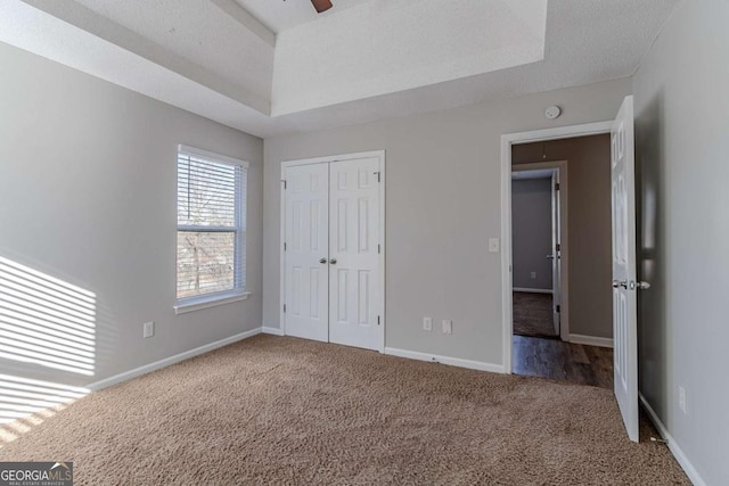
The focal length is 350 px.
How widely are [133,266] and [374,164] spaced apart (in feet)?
7.82

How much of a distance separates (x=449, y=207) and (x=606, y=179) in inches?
80.0

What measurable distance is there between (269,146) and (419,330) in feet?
9.17

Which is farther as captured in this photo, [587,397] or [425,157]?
[425,157]

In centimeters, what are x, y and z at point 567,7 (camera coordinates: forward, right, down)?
(190, 110, -128)

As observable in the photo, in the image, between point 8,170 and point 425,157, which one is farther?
point 425,157

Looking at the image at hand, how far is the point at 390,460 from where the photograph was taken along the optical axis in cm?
186

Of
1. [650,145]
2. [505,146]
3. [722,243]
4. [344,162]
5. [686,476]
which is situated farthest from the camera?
[344,162]

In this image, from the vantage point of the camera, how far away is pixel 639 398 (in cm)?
250

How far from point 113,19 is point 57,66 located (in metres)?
0.65

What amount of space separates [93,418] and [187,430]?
0.69 metres

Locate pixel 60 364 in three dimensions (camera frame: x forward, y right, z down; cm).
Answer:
(249, -216, 87)

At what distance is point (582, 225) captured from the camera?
4.01 meters

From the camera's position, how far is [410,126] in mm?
3457

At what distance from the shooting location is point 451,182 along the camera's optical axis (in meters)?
3.27

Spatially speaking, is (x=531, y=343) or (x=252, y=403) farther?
(x=531, y=343)

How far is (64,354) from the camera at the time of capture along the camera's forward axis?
251 cm

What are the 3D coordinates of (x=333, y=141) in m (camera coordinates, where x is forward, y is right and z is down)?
(3.88, -0.35, -1.12)

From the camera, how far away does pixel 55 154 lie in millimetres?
2469

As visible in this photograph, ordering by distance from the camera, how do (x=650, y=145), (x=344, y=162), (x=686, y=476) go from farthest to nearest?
(x=344, y=162)
(x=650, y=145)
(x=686, y=476)

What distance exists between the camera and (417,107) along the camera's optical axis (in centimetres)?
327

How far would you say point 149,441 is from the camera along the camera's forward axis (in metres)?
2.03

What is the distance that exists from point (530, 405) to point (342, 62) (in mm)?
3056
